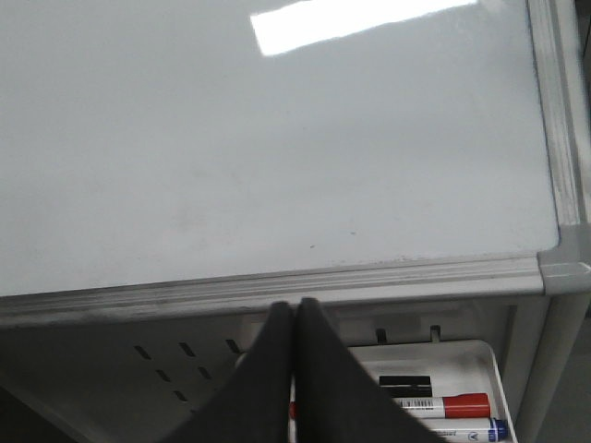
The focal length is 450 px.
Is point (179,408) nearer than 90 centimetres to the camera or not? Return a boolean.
True
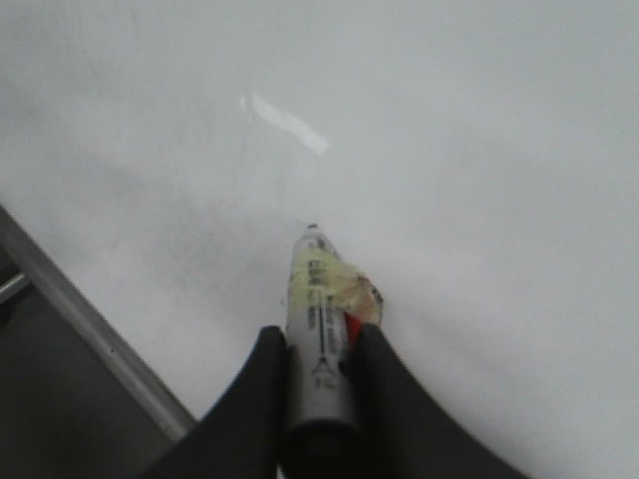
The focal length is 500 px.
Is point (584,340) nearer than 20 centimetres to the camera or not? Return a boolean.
True
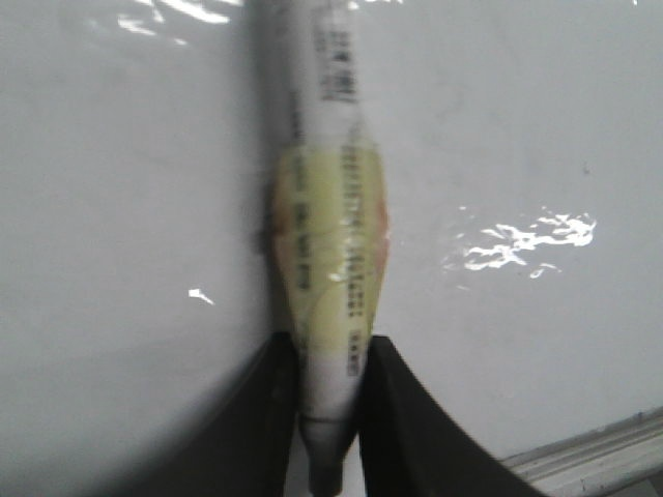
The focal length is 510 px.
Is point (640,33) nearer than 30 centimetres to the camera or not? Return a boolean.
True
